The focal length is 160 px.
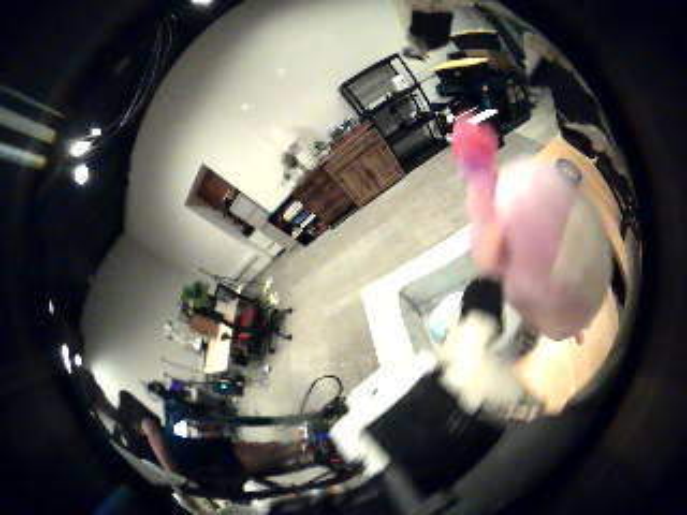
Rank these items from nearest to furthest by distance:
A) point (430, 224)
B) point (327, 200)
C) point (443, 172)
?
point (430, 224) → point (443, 172) → point (327, 200)

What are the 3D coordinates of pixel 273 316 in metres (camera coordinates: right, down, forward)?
(-1.070, 0.979, 2.290)

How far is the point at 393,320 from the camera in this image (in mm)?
475

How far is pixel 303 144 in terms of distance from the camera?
6.110 feet

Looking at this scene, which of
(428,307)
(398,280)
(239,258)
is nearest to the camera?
(428,307)

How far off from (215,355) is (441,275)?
2739 millimetres

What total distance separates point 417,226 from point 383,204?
26.25 inches

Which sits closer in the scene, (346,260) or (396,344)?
(396,344)

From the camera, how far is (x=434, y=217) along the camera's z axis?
138.9 centimetres

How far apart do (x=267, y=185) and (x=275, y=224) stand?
0.618m

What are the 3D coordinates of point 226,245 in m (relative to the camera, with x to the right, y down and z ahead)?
(-2.326, -0.154, 2.799)

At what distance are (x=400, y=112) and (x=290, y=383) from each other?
365.4 cm

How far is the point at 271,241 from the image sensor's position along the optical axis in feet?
10.023

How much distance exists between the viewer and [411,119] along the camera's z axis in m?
1.719

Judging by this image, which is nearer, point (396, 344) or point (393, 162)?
point (396, 344)

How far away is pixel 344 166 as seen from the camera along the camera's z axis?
1.824 m

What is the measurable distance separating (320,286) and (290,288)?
69.4 centimetres

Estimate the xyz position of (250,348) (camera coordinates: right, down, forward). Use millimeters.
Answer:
(-1423, 1465, 2038)

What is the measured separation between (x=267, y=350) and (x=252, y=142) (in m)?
2.909

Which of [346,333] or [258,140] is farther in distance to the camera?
[258,140]

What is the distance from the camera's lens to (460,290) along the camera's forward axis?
1.256 feet

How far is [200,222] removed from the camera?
2.327 m

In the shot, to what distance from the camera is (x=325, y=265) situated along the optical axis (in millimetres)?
2135
